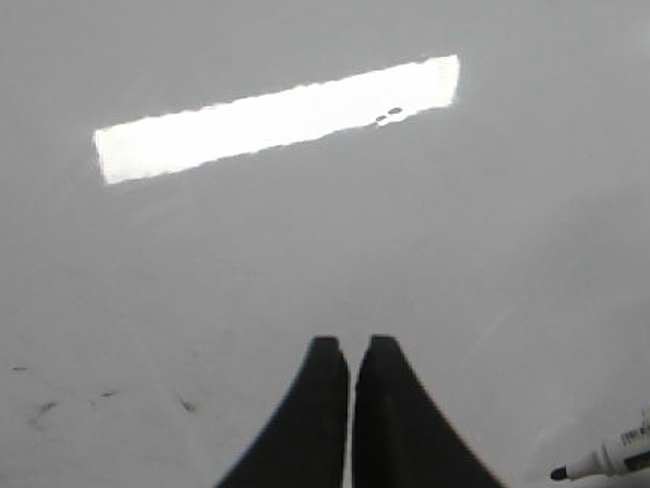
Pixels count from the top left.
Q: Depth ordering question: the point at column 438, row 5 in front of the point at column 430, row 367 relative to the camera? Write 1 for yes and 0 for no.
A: 0
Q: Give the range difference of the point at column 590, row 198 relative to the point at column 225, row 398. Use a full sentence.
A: From the viewpoint, the point at column 590, row 198 is farther than the point at column 225, row 398 by approximately 2.7 inches.
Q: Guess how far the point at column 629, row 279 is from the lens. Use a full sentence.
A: The range from the camera to the point at column 629, row 279 is 14.0 inches.
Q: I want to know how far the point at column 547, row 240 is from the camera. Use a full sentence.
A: The estimated depth of the point at column 547, row 240 from the camera is 13.9 inches.
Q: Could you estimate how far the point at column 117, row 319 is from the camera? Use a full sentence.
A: Looking through the camera, the point at column 117, row 319 is about 11.8 inches away.
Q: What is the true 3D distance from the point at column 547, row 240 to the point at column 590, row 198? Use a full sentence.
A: distance from the point at column 547, row 240 to the point at column 590, row 198 is roughly 1.4 inches
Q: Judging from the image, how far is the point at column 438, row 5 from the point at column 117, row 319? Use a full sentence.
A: A string stretched from the point at column 438, row 5 to the point at column 117, row 319 would measure 9.0 inches.
